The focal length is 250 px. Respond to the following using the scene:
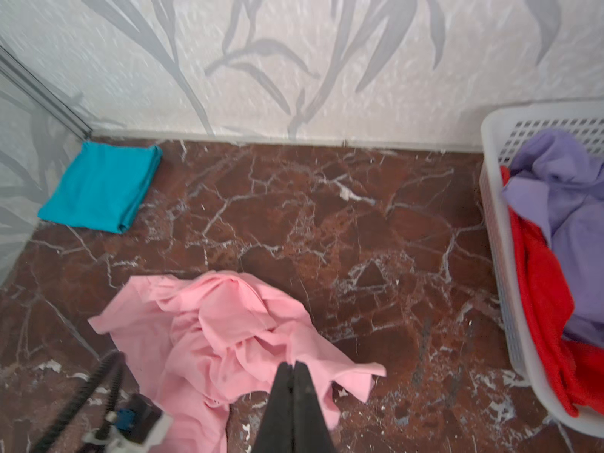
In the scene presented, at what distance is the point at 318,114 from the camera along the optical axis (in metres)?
0.50

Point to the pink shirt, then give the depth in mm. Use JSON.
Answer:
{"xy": [219, 333], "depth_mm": 337}

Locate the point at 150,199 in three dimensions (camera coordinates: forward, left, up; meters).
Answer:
(0.529, 0.325, 0.053)

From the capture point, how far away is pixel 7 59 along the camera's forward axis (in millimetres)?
508

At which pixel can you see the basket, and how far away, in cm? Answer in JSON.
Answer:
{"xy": [492, 129], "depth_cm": 36.6}

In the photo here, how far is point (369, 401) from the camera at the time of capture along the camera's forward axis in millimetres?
338

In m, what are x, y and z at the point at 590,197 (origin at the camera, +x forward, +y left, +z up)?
(0.345, -0.367, 0.034)

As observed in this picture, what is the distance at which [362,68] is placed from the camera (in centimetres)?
41.1

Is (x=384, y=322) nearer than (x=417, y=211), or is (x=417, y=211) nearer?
(x=384, y=322)

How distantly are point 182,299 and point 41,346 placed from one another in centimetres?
30.3

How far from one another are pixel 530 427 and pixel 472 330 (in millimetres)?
105

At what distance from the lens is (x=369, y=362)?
1.170 feet

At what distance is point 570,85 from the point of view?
0.38 meters

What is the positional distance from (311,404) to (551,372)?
0.27 metres

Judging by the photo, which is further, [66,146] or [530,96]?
[66,146]

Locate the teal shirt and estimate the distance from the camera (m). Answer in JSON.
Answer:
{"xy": [101, 188], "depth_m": 0.526}

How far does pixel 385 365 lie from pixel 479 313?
0.482ft

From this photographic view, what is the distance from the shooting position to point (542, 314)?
0.808 ft

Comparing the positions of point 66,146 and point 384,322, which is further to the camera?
point 66,146

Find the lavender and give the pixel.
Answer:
(603, 235)

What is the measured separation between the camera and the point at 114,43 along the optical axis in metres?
0.45
